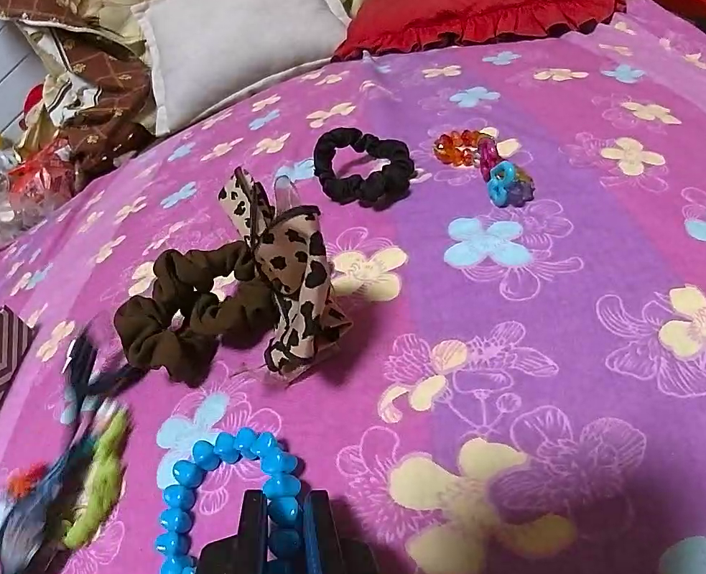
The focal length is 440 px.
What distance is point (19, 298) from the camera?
38.9 centimetres

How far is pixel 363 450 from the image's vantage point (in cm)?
13.1

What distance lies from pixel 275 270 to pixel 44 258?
0.455 meters

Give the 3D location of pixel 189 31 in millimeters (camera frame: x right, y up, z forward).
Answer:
(-286, 532, 738)

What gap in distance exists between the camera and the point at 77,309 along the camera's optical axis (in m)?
0.287

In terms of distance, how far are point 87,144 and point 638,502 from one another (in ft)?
3.084

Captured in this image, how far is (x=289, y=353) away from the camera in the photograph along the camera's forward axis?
0.138 metres

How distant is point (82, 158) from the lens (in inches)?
30.49

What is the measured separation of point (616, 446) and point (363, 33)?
0.586 meters

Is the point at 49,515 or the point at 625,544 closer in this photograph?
the point at 625,544

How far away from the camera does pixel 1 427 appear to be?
0.219m

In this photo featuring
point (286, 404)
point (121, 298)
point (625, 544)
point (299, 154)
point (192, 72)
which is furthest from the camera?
point (192, 72)

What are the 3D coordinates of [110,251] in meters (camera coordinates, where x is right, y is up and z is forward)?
(-0.205, 0.039, 0.343)

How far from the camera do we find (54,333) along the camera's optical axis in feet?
0.911

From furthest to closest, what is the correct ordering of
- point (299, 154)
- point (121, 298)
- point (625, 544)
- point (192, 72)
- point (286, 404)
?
point (192, 72)
point (299, 154)
point (121, 298)
point (286, 404)
point (625, 544)

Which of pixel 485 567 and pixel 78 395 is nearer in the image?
pixel 485 567

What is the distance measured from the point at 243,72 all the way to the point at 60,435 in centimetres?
69.8

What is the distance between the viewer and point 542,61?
0.337 metres

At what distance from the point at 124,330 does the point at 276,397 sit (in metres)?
0.072

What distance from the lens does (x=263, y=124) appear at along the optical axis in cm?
42.9

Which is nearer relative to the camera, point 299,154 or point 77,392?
point 77,392

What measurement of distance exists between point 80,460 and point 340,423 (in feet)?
0.426

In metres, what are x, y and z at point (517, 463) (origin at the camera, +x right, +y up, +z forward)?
(0.048, -0.046, 0.112)
